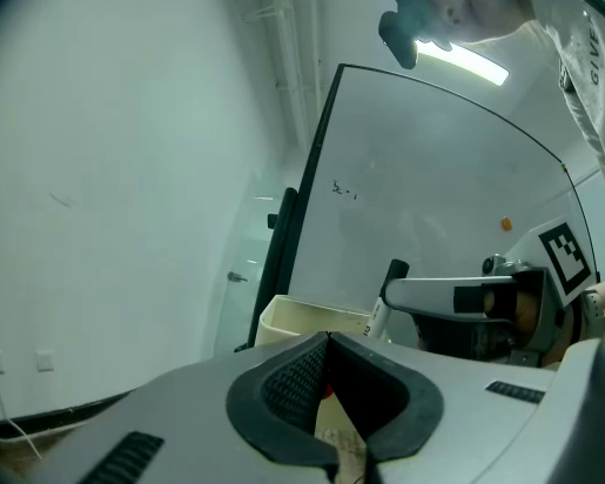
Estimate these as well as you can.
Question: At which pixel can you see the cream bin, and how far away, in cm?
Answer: (303, 315), 19.3cm

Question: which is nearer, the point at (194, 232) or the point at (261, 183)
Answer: the point at (194, 232)

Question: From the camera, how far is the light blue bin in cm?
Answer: can't see any light blue bin

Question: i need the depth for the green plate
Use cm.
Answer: no green plate in view

